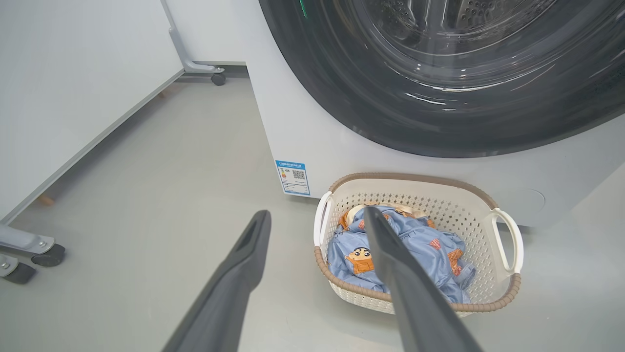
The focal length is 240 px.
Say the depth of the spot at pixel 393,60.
Depth: 33.0 cm.

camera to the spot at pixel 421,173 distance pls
Roughly 44.9 cm from the viewpoint.

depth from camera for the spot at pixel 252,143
I'd estimate 81.4 cm.

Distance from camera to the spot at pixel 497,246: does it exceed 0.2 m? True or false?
true

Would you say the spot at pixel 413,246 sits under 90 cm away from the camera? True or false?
true

